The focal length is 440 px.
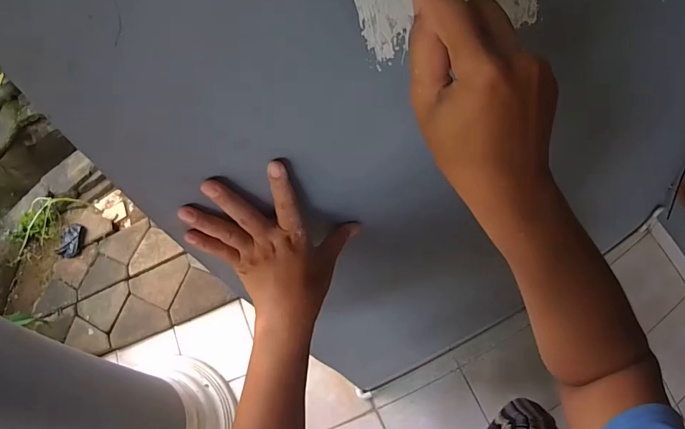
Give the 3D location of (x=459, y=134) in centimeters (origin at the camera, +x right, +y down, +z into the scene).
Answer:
(5.9, -3.9, 21.5)

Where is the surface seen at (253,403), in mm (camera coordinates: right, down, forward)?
(-78, 180, 384)

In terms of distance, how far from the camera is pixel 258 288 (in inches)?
15.29

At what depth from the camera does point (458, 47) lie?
0.635ft

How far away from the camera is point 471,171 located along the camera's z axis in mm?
227

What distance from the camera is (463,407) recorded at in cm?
130.2

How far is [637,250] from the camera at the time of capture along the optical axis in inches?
53.95

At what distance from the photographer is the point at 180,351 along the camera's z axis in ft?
4.994

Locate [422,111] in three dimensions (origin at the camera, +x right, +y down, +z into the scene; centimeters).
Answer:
(4.4, -5.5, 23.3)

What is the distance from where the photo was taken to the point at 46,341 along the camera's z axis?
2.816ft

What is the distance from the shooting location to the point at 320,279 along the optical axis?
405 millimetres

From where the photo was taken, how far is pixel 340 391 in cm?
137.8
